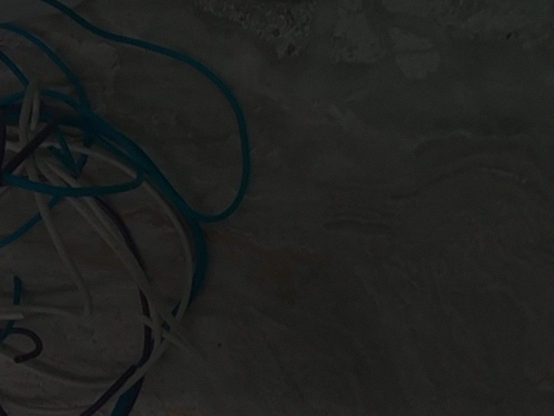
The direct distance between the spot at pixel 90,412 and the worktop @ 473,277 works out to 11 cm.
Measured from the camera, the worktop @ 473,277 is 16 cm away.
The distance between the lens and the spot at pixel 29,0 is 16 cm.
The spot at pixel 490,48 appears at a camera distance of 17 cm.
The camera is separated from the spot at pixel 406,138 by 17 cm.
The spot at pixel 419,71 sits 17 cm from the camera.
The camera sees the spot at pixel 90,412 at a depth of 16 cm.
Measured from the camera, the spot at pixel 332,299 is 16 cm away.
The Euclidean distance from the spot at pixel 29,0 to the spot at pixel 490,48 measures 13 cm.
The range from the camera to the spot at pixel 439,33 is 17 cm.
